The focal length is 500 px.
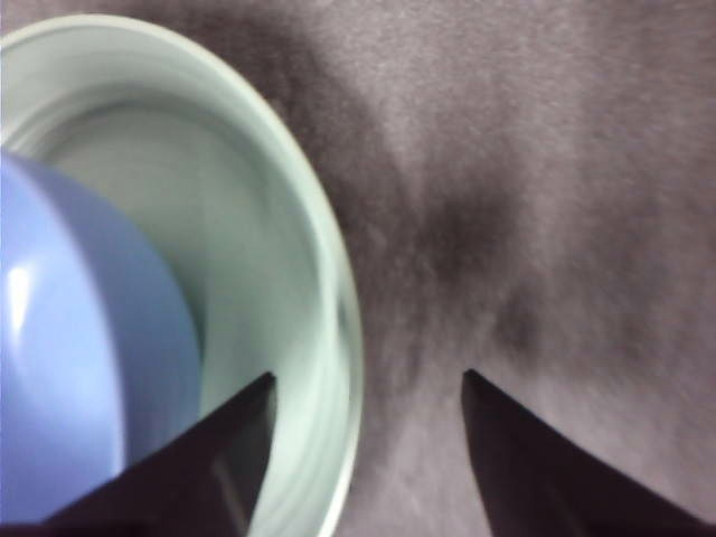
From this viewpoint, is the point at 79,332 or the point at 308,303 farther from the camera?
the point at 79,332

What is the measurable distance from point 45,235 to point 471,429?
0.532 feet

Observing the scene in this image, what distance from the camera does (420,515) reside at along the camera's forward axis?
0.146m

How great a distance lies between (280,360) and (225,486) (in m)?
0.070

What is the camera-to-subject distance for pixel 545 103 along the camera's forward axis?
13.3cm

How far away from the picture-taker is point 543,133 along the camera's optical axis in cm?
13.4

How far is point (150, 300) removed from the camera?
0.394ft

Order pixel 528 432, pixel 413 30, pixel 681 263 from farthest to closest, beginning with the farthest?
pixel 413 30 > pixel 681 263 > pixel 528 432

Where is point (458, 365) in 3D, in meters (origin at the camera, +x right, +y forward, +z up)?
(0.026, 0.142, -0.028)

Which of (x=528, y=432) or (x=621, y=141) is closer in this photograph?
(x=528, y=432)

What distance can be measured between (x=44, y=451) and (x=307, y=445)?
100 millimetres

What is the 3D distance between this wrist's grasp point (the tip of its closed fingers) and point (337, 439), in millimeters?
26

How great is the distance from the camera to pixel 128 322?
109 millimetres

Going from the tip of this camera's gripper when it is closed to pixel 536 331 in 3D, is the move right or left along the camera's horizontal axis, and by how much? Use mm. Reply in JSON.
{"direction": "right", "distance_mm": 44}

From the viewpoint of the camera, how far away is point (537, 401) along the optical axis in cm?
13.4

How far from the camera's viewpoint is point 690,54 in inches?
4.80

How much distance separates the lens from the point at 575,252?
0.431 ft

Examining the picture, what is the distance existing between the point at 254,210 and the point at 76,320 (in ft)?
0.258

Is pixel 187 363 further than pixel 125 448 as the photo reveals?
Yes

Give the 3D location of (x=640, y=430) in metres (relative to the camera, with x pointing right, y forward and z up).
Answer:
(0.068, 0.126, -0.041)

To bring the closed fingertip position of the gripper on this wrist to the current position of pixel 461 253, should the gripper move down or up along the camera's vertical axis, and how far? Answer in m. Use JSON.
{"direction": "up", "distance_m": 0.033}

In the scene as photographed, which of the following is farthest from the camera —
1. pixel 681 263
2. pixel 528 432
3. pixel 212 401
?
pixel 212 401

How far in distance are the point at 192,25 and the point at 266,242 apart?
8.0 cm

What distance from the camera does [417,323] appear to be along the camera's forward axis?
0.145 meters

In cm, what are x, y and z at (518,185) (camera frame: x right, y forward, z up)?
(4.1, 13.6, 2.2)

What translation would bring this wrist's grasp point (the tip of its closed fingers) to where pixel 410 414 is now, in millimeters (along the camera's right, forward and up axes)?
(12, 24, -13)
